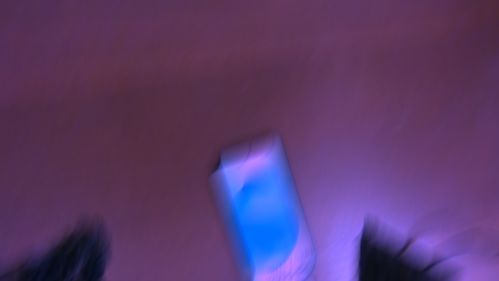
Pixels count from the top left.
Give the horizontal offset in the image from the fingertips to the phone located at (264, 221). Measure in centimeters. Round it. 3 cm to the right
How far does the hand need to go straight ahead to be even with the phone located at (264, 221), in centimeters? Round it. 16 cm
